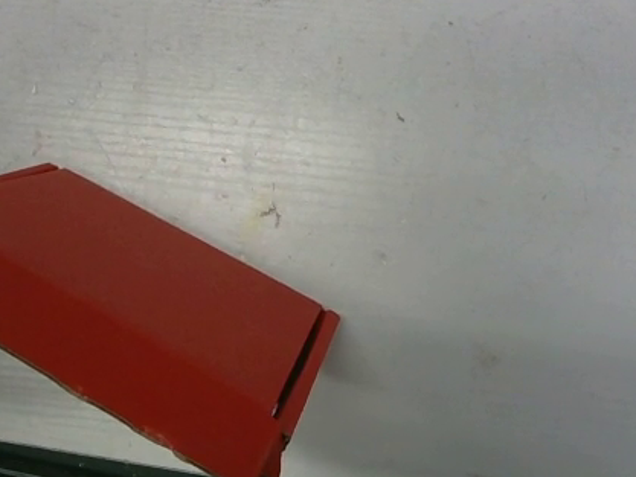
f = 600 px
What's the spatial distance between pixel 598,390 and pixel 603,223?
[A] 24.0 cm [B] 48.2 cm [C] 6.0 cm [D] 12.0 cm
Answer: C
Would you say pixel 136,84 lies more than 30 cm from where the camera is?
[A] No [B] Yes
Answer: A
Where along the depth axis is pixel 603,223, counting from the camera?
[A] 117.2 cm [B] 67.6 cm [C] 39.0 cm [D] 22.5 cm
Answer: D
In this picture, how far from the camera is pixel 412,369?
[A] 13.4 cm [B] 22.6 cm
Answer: B
